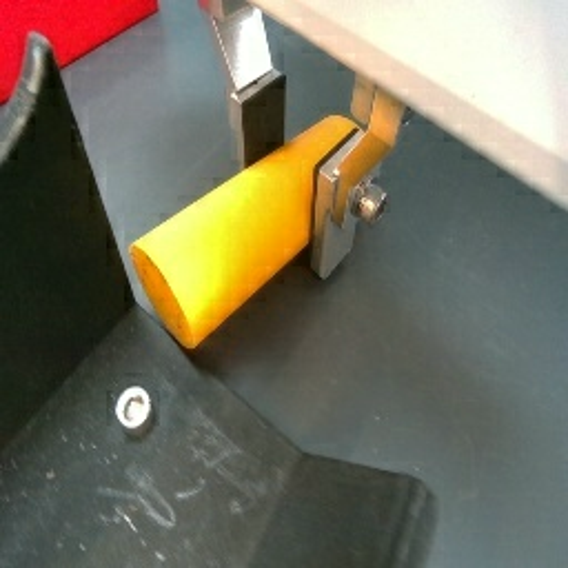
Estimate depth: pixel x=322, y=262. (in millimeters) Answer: 134
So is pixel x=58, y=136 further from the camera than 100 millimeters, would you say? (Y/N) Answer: N
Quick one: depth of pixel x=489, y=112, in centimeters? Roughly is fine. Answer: 6
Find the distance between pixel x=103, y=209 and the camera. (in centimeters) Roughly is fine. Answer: 10
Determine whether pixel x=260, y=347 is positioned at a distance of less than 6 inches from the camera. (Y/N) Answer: Y
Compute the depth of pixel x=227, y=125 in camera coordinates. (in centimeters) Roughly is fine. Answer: 19
